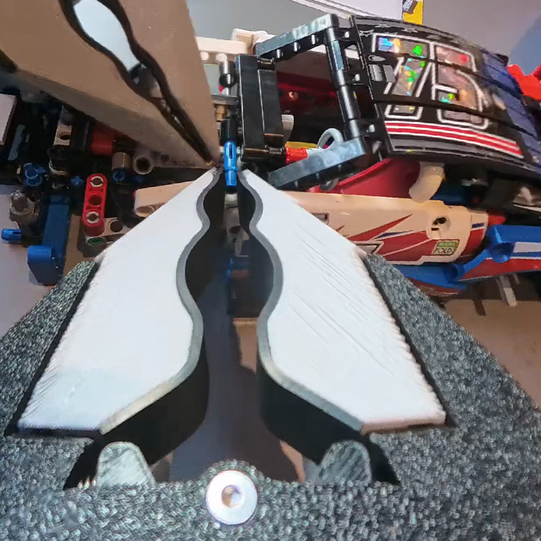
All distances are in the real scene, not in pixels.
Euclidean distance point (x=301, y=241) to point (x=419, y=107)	8.7 cm.
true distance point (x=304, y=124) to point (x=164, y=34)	8.4 cm.
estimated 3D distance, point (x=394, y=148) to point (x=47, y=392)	12.2 cm.
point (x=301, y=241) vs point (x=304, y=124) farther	Point (x=304, y=124).
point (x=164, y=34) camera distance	12.1 cm.
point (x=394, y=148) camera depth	14.3 cm.
